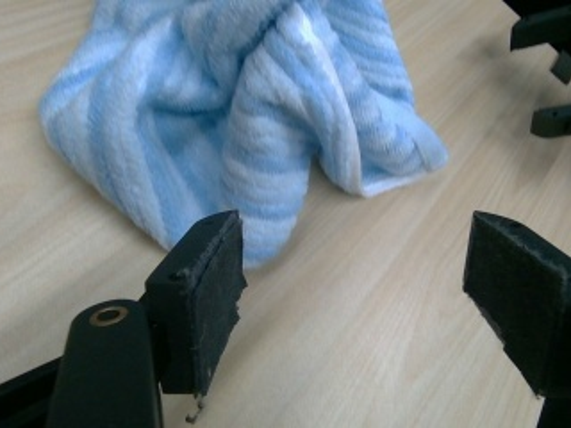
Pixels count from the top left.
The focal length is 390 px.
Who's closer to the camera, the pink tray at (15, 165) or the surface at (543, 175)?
Not in this picture.
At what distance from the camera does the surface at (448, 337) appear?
About 183 millimetres.
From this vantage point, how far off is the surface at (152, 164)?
About 151 millimetres.
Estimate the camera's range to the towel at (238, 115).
About 131 millimetres.
